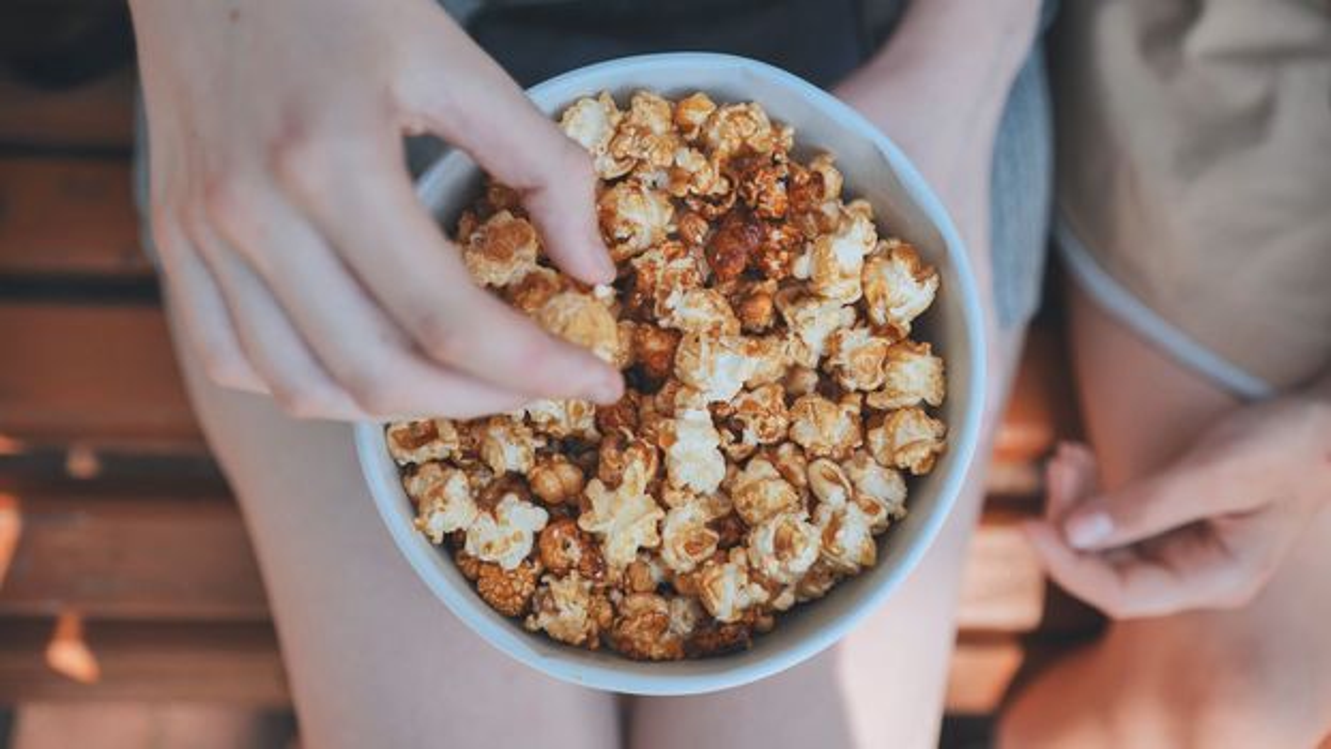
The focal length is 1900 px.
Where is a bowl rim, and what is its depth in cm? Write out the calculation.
Pixel: (812, 643)
Endpoints: (516, 655), (934, 193)
Apparent size = √((934 − 516)² + (655 − 193)²) = 623 px
Actual size ≈ 15.0 cm
Depth = focal length × actual size ÷ apparent size = 1900 × 15.0 ÷ 623 = 45.7 cm
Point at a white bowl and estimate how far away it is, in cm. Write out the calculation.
Pixel: (940, 330)
Endpoints: (619, 690), (844, 105)
Apparent size = √((844 − 619)² + (690 − 105)²) = 627 px
Actual size ≈ 15.3 cm
Depth = focal length × actual size ÷ apparent size = 1900 × 15.3 ÷ 627 = 46.4 cm
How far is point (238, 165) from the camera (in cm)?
40.9
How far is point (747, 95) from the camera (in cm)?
48.0
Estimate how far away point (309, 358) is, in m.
0.416
